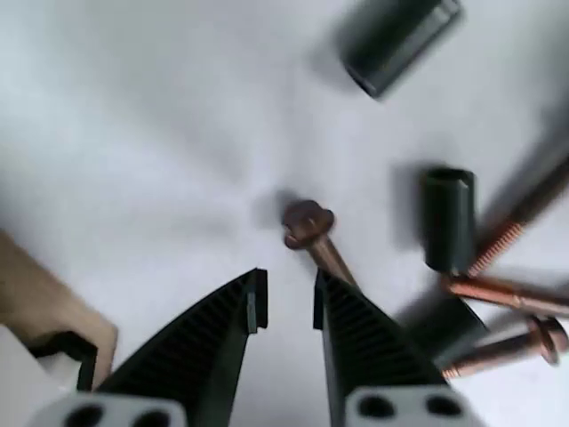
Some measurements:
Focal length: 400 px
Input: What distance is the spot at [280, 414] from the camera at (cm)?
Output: roughly 19.7 cm
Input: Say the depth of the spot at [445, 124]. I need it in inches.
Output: roughly 6.0 in
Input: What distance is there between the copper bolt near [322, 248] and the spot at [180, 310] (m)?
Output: roughly 0.068 m
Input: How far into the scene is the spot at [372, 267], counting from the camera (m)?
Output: roughly 0.171 m
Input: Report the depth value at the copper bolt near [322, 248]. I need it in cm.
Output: roughly 15.0 cm
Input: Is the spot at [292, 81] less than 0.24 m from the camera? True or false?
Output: true
